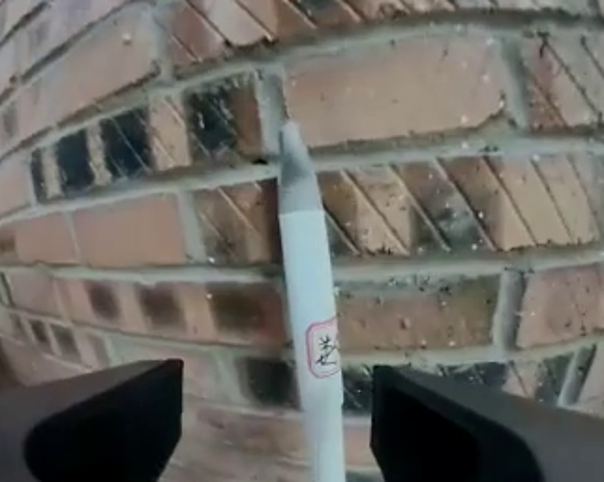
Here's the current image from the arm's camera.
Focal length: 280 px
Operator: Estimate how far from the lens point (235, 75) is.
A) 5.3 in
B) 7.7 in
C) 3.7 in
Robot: A
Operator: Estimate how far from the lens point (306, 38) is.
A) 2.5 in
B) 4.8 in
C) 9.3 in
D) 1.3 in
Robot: B
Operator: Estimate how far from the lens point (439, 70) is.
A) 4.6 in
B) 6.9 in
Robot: A
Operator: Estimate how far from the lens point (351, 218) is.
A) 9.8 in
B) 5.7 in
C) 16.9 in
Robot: B
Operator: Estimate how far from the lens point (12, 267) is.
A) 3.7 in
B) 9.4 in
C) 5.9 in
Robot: B
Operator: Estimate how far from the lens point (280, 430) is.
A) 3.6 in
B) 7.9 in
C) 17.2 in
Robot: B
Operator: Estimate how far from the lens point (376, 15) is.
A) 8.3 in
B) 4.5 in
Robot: B
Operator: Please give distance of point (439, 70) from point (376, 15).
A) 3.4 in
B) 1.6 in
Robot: B
